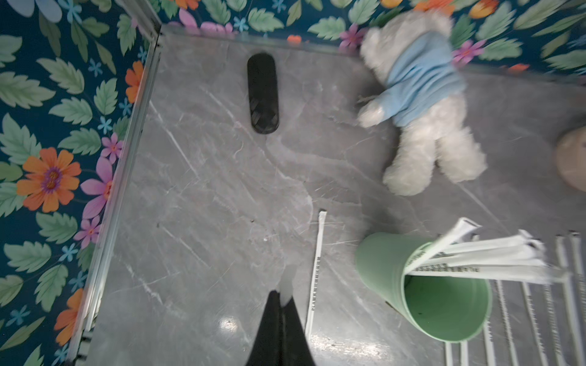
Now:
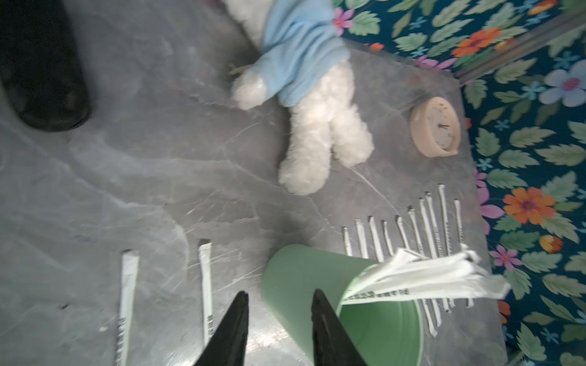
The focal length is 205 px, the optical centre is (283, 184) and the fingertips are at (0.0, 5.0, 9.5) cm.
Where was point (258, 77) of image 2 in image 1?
[379, 105]
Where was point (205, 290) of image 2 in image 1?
[318, 241]
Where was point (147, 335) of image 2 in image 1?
[284, 253]
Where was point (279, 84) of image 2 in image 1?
[395, 110]
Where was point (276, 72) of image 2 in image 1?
[393, 102]
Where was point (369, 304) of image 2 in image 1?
[442, 277]
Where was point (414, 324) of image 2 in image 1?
[484, 300]
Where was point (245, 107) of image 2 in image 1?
[365, 126]
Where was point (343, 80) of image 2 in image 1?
[453, 107]
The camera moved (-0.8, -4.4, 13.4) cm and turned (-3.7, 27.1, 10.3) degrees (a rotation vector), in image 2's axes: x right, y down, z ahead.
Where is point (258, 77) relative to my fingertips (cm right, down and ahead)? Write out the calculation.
In image 1: (379, 105)
Lens distortion: small, but non-square pixels can throw off triangulation
Estimated depth ~ 25.2 cm
Right of the camera ~ -3.1 cm
Down from the camera ~ -12.4 cm
From the fingertips = (right, down, depth) - fingertips = (-3.1, -12.4, 25.2) - (0.0, 5.0, 9.5) = (-3.1, -17.4, 15.7) cm
If I closed now, would that point be between the fingertips? no
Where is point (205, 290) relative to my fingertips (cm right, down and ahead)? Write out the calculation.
In image 1: (318, 241)
Lens distortion: small
Without the rotation = (318, 241) rotated by (3.7, -27.1, -10.3) degrees = (228, 230)
Parallax in y = 230 - 290 = -60 px
Pixels from centre = 230 - 184 = 46 px
Depth = (focal length * move down - pixels from centre * move ahead) / parallax = (205 * (-4.4) - 46 * 13.4) / (-60) = (-902 - 616.4) / (-60) = -1518.4 / (-60) = 25.3 cm
Right of the camera ~ -9.6 cm
Down from the camera ~ 12.3 cm
From the fingertips = (right, down, depth) - fingertips = (-9.6, 12.3, 25.3) - (0.0, 5.0, 9.5) = (-9.6, 7.3, 15.8) cm
If I closed now, would that point be between the fingertips? no
